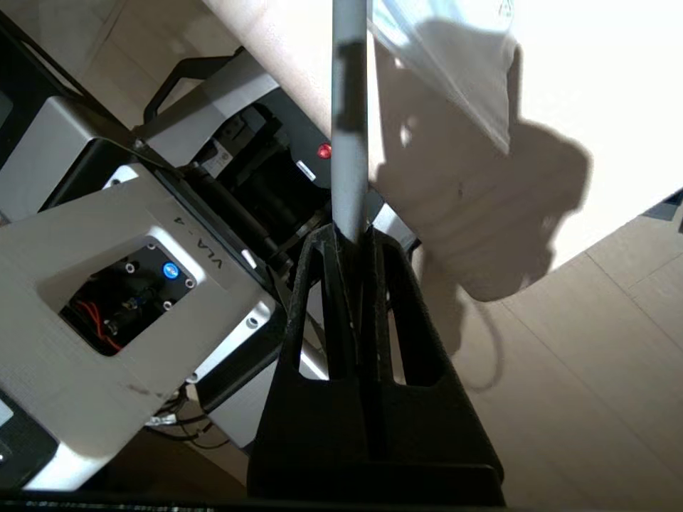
1. Camera-wise, point <515, 259> or point <532, 368>, which is closer?
point <515, 259>
2. For point <530, 392> and point <206, 323>, which is farther from the camera?
point <530, 392>
3. Need to know the nearer one: point <260, 181> or point <447, 166>.
point <447, 166>
